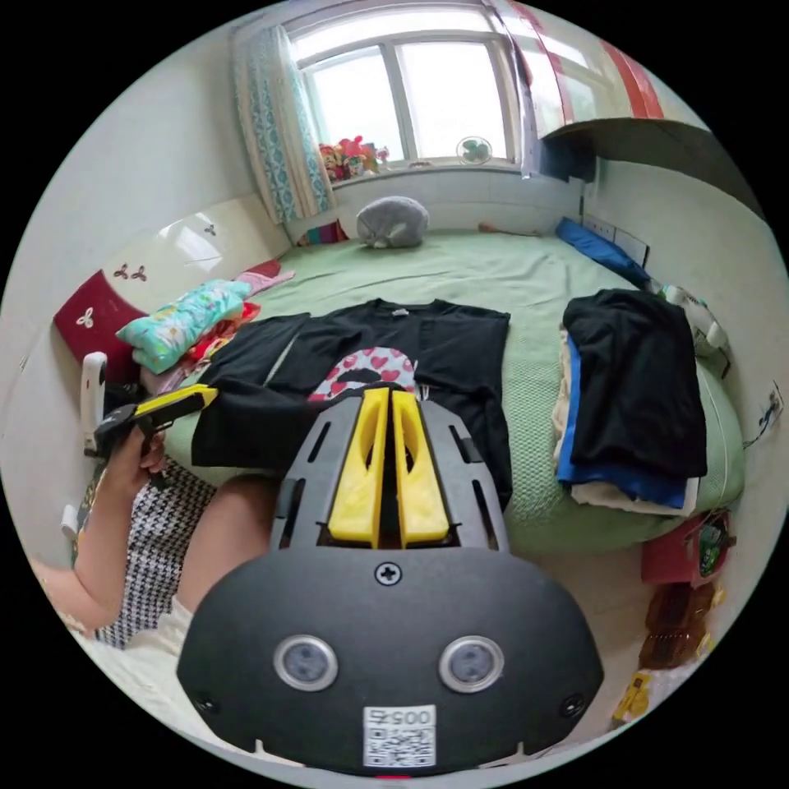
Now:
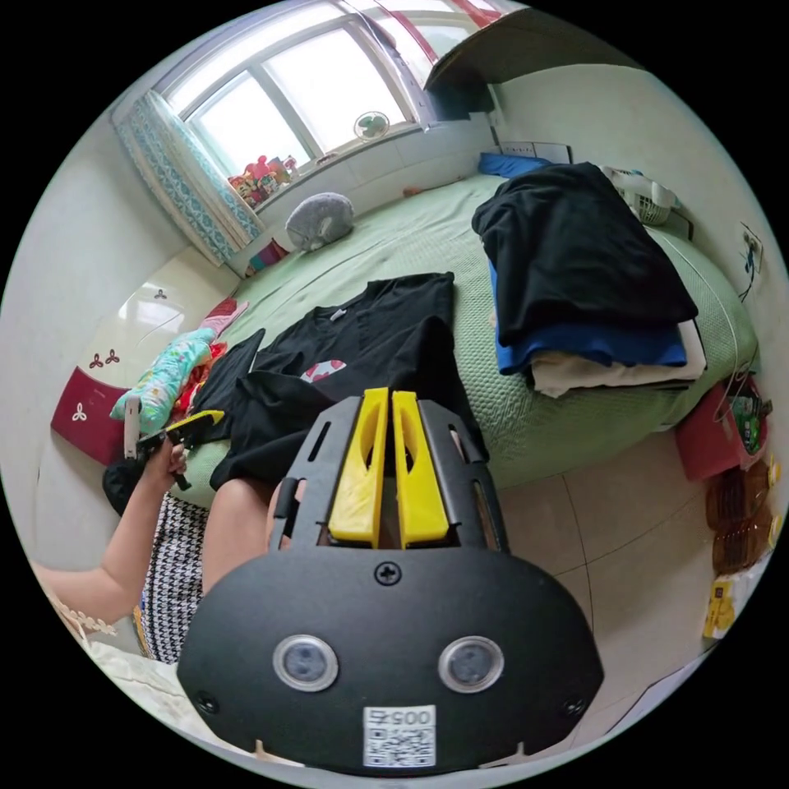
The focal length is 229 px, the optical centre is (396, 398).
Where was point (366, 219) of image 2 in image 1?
[437, 238]
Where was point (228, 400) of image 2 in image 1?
[253, 376]
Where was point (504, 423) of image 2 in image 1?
[534, 511]
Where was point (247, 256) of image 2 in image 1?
[307, 226]
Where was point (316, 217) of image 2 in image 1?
[391, 218]
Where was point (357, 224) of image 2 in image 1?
[427, 240]
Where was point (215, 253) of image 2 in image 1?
[277, 211]
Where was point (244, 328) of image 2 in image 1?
[285, 299]
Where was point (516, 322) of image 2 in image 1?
[590, 452]
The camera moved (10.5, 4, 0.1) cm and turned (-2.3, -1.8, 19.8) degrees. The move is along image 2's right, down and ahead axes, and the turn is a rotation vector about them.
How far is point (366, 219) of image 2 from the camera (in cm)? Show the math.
In image 1: (437, 238)
Lens distortion: too large to triangulate
Depth ~ 109.7 cm
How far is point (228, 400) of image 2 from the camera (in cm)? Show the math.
In image 1: (253, 376)
Lens distortion: too large to triangulate
Depth ~ 49.8 cm
